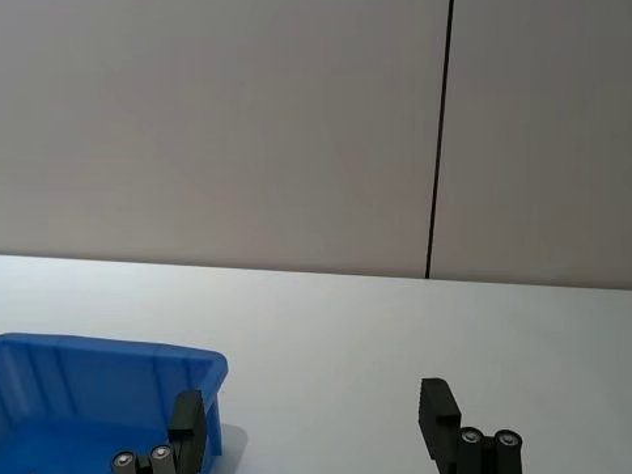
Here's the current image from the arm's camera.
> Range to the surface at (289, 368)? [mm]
It's roughly 437 mm from the lens.
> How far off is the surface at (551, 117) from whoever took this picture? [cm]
Close to 50.2 cm.
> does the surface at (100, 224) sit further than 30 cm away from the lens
Yes
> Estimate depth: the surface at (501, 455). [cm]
Its depth is about 14.2 cm.
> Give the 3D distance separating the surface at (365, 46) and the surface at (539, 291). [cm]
Just about 31.1 cm.
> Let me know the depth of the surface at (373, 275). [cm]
59.8 cm, roughly.
